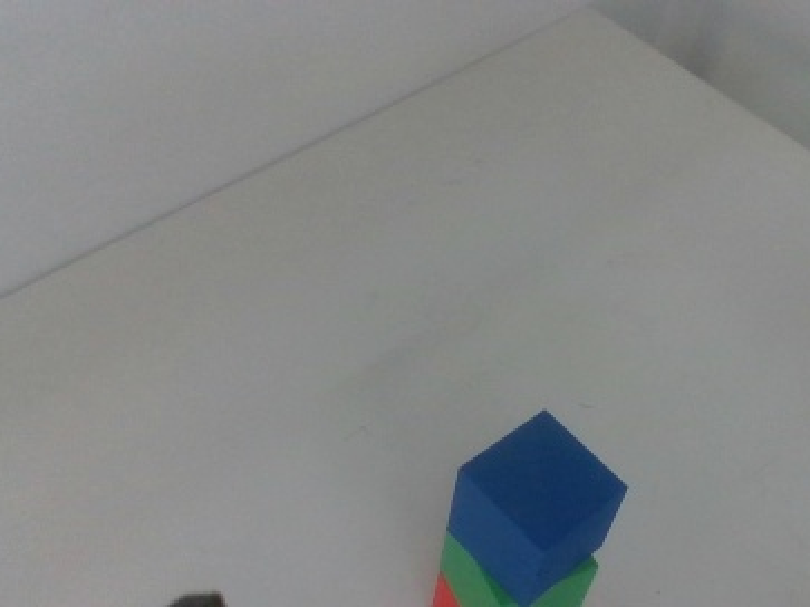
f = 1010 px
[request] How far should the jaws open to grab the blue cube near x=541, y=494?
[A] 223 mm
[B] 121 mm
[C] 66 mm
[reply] C
